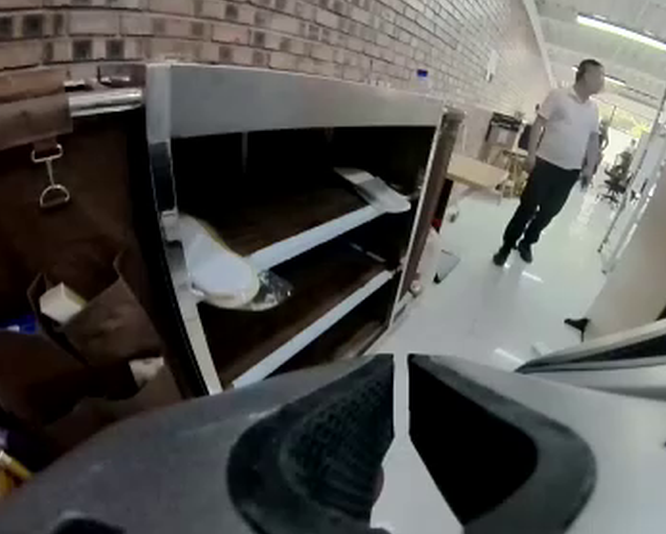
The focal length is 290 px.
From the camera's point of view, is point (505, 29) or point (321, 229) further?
point (505, 29)

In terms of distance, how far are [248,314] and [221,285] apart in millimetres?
401

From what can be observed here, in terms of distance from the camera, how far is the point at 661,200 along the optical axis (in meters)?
0.88

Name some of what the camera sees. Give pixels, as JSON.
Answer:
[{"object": "person", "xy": [549, 166]}, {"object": "brown hanging organiser", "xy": [29, 252]}]

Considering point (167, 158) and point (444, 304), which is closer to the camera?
point (167, 158)

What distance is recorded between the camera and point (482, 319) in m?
1.54

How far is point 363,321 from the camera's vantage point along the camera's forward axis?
124.9 cm

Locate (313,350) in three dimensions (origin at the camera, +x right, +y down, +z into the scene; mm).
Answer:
(-76, 312, 1103)

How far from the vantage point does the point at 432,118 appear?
2.293 feet

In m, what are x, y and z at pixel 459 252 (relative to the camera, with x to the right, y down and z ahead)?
(0.984, -0.097, 2.125)

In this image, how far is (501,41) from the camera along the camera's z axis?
6.835 feet

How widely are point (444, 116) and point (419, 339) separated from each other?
1062 mm

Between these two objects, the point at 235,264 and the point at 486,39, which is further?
the point at 486,39

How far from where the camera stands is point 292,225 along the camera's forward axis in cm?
63.4

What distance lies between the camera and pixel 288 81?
1.166ft

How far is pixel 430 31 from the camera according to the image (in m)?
1.26

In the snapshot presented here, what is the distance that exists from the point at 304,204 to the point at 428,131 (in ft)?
1.44

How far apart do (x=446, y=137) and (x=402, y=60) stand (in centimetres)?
72.6
